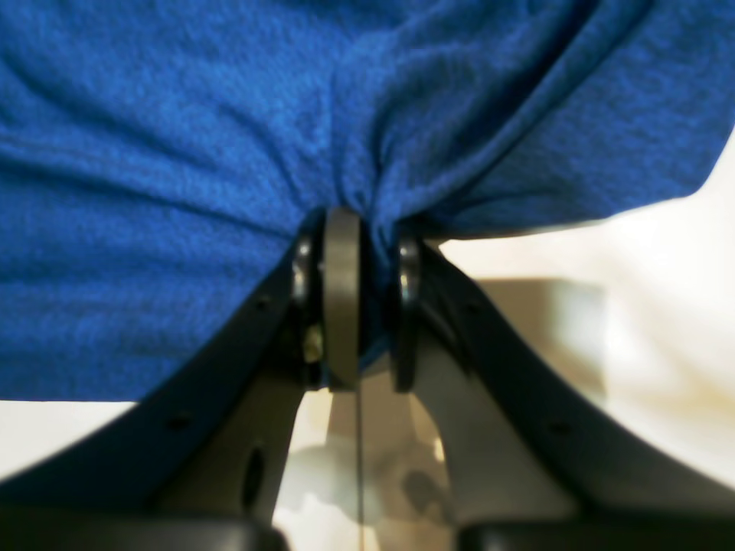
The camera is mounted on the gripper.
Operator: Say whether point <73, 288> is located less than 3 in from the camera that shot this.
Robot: Nope
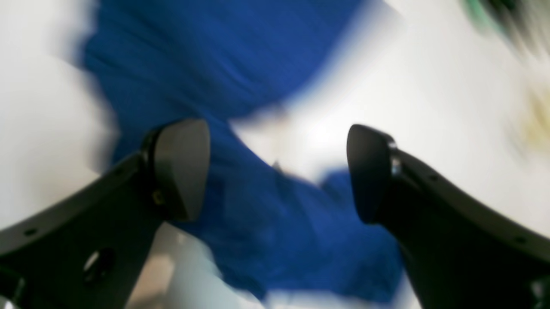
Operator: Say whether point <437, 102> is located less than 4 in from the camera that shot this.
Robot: Nope
